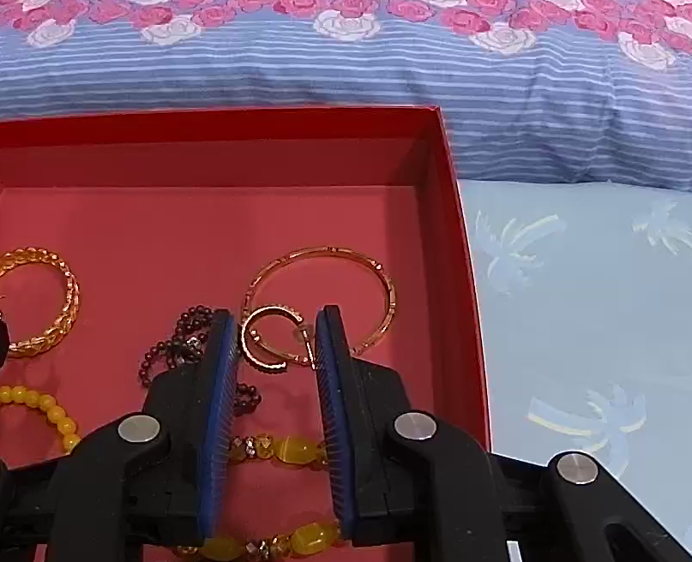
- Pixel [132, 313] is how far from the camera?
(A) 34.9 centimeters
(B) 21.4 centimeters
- (B)
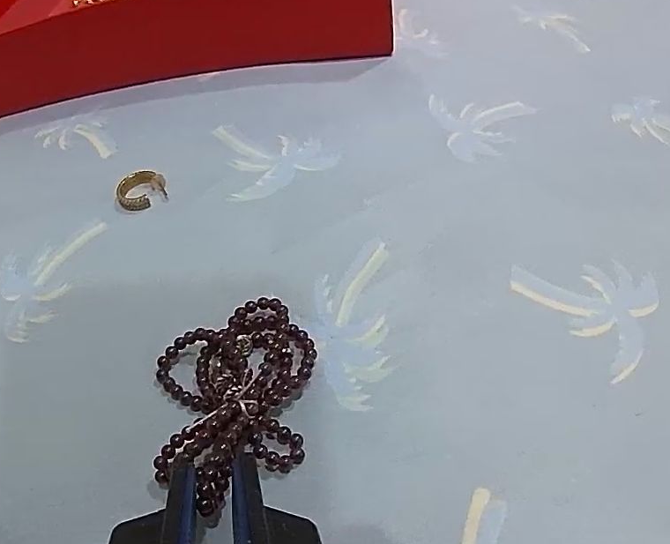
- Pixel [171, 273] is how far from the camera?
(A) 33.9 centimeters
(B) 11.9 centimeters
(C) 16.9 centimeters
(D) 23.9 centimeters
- (C)
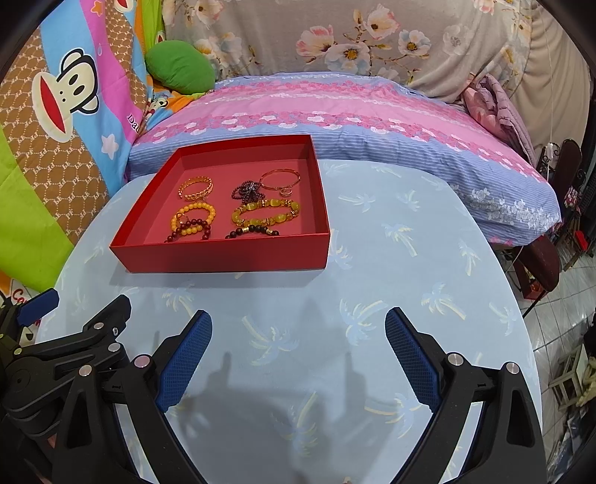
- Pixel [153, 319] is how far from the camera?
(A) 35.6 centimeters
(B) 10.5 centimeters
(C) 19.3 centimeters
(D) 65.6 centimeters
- (C)
